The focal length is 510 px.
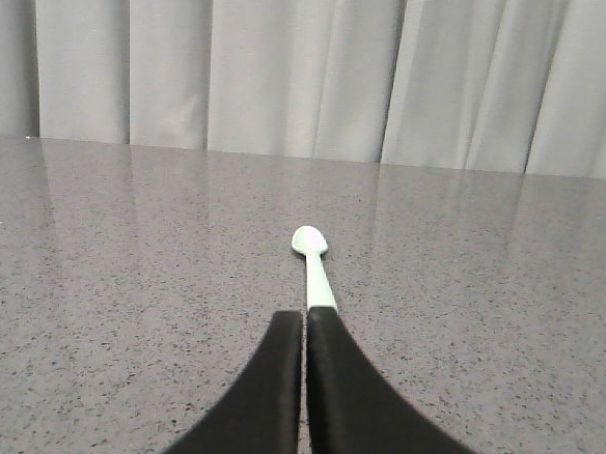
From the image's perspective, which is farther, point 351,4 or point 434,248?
point 351,4

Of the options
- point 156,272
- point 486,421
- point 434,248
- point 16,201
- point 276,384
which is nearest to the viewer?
point 276,384

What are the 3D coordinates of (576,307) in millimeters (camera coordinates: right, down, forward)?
(215, 63, 413)

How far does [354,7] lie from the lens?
71.8 cm

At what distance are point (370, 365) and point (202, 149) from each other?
73.7 cm

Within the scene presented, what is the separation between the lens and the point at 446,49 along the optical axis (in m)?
0.750

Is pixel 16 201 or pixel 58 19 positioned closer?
pixel 16 201

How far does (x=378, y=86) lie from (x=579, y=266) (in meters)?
0.401

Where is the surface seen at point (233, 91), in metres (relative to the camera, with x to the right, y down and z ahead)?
(-0.103, -0.201, 0.766)

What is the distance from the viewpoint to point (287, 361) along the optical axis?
9.4 cm

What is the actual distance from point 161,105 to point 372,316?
21.11 inches

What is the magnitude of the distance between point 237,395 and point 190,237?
414 mm

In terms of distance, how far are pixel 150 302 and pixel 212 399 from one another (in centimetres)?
11.4

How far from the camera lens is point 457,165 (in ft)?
2.674

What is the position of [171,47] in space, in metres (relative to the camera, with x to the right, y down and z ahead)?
(-0.189, -0.259, 0.742)

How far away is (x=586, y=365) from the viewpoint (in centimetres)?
34.0

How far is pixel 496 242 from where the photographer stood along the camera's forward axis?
530mm

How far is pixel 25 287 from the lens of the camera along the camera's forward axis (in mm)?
379

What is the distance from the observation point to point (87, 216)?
1.688 ft

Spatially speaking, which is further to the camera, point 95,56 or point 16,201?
point 95,56

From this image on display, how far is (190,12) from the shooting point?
2.390 feet

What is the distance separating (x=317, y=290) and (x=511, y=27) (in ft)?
1.785

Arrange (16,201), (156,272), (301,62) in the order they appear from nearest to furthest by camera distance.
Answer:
(156,272), (16,201), (301,62)
